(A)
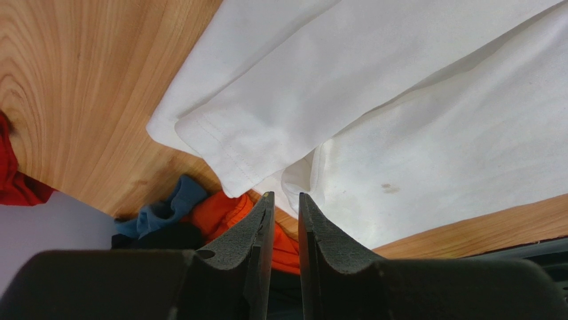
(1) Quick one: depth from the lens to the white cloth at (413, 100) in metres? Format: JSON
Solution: {"result_m": 0.151}
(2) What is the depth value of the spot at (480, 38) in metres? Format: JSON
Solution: {"result_m": 0.120}
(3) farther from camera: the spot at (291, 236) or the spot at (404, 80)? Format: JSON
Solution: {"result": "spot at (291, 236)"}
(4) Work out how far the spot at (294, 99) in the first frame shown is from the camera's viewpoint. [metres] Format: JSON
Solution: {"result_m": 0.159}
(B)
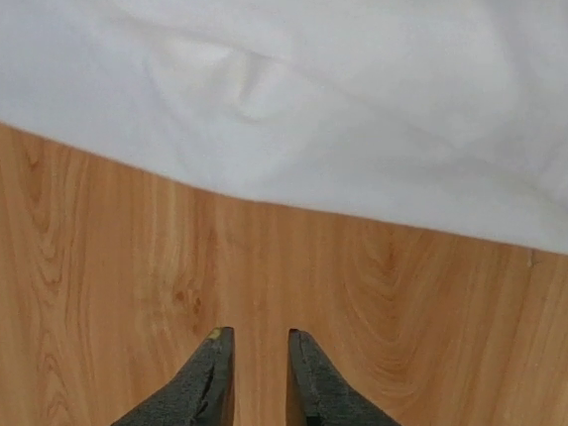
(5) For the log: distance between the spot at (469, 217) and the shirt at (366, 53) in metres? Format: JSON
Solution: {"result_m": 0.073}
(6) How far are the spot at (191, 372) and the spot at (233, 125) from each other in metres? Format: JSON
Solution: {"result_m": 0.171}
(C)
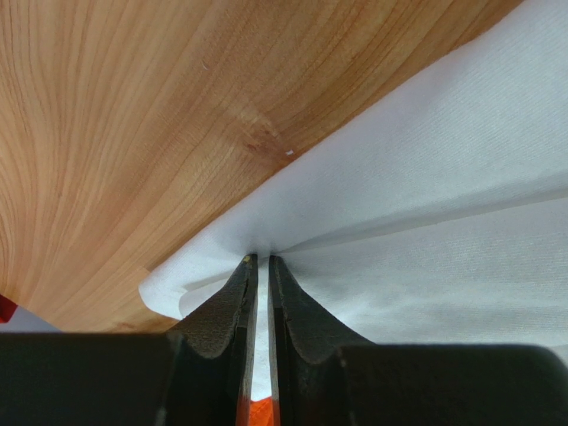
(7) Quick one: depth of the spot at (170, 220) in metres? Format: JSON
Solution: {"result_m": 0.156}
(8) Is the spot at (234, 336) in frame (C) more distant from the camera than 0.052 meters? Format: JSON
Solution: {"result": true}
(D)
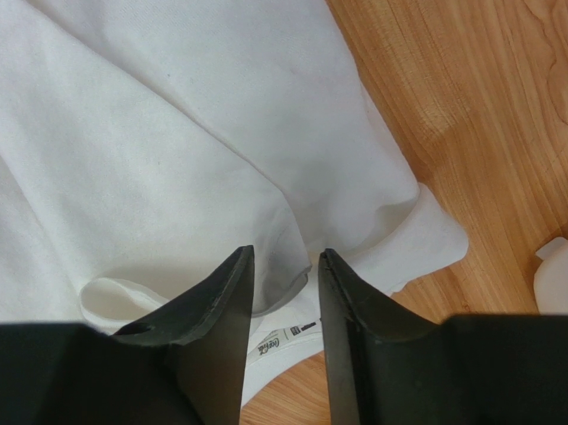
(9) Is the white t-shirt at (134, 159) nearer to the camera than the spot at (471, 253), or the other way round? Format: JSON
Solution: {"result": "white t-shirt at (134, 159)"}
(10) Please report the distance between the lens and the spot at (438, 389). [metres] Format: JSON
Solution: {"result_m": 0.035}
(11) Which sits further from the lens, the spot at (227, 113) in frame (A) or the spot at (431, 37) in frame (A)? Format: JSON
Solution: {"result": "spot at (227, 113) in frame (A)"}
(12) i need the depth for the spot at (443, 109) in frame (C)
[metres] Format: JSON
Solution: {"result_m": 0.085}
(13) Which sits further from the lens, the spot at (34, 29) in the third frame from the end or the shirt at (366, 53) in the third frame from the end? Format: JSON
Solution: {"result": "spot at (34, 29) in the third frame from the end"}
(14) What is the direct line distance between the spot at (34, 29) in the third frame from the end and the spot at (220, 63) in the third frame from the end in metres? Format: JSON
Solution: {"result_m": 0.098}
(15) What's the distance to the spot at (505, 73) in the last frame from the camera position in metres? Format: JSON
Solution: {"result_m": 0.191}
